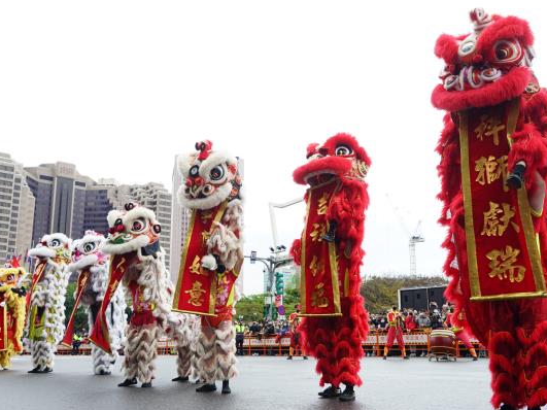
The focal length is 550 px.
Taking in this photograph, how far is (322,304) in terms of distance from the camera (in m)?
5.59

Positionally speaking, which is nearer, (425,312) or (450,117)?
(450,117)

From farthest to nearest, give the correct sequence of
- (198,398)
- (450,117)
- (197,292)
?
(197,292) → (198,398) → (450,117)

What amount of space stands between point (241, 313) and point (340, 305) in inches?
1997

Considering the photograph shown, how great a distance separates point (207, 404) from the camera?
193 inches

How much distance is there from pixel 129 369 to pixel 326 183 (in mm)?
3481

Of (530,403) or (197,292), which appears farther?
(197,292)

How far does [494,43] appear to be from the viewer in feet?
13.3

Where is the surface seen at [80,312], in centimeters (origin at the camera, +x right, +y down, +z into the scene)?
(-1689, 945, 4802)

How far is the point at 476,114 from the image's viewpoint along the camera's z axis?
428 centimetres

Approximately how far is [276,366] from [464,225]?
29.2ft

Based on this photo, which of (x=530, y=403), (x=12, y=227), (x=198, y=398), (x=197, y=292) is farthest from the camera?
(x=12, y=227)

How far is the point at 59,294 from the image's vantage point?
10.4 meters

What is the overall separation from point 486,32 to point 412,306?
76.1 feet

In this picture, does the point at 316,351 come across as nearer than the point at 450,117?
No

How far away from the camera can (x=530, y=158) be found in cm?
377

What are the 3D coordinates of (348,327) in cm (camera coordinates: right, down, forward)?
(76, 124, 551)

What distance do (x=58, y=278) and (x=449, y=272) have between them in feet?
27.1

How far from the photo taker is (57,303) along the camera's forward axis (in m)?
10.1

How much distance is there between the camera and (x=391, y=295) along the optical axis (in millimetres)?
55591

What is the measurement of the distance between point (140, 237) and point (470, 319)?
15.1ft

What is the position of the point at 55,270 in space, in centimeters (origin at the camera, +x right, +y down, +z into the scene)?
(-416, 125, 1046)

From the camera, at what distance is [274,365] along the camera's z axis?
12809 mm
